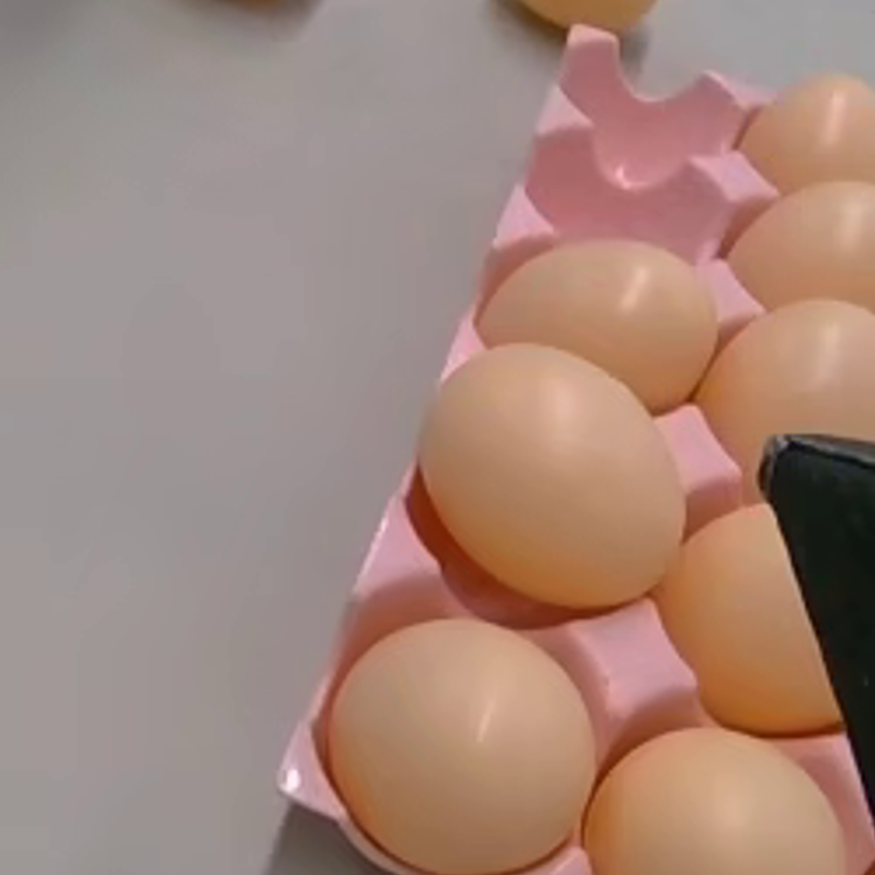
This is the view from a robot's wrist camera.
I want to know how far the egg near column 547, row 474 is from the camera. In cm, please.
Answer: 22.9 centimeters.
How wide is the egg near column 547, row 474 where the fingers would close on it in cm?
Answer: 4.7 centimeters.
